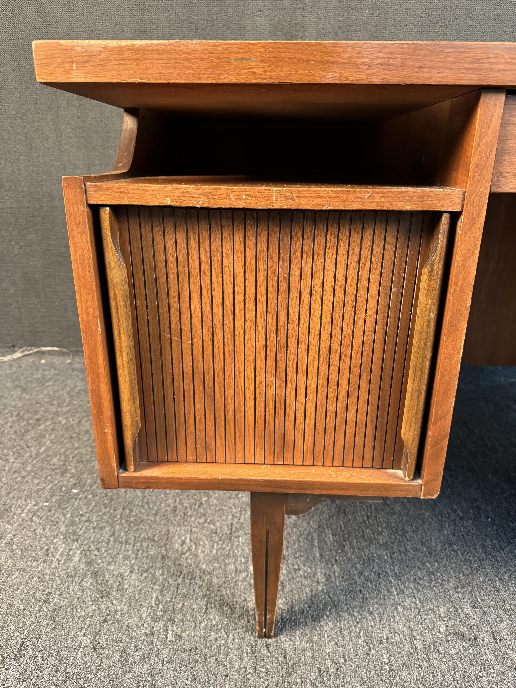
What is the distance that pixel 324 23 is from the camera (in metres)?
1.14

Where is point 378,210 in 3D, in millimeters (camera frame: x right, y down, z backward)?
(105, -117, -450)

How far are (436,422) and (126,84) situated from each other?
416mm

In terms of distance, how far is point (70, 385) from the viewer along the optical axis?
4.47 feet

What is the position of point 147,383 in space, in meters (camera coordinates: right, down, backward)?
(-0.11, 0.04, -0.53)

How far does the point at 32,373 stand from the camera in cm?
142

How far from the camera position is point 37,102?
1.30 meters

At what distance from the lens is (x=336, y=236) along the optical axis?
0.47 m

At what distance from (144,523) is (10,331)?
3.02 feet

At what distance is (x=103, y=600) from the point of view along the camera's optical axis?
0.73 m

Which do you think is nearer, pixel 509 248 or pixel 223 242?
pixel 223 242

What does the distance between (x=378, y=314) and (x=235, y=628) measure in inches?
19.0

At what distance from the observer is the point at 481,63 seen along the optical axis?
1.31 feet

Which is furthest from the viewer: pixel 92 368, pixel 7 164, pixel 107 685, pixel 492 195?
pixel 7 164

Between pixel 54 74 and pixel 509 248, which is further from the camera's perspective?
pixel 509 248

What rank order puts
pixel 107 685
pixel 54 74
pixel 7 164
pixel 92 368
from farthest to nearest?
1. pixel 7 164
2. pixel 107 685
3. pixel 92 368
4. pixel 54 74

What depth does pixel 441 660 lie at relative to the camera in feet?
2.13

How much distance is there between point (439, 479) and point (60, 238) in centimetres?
124

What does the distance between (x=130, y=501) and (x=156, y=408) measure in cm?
48

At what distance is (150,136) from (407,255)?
0.43 meters

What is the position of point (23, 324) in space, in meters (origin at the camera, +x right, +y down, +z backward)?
(-0.70, -0.06, -1.54)

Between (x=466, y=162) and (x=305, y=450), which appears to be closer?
(x=466, y=162)

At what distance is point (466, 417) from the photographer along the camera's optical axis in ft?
3.99
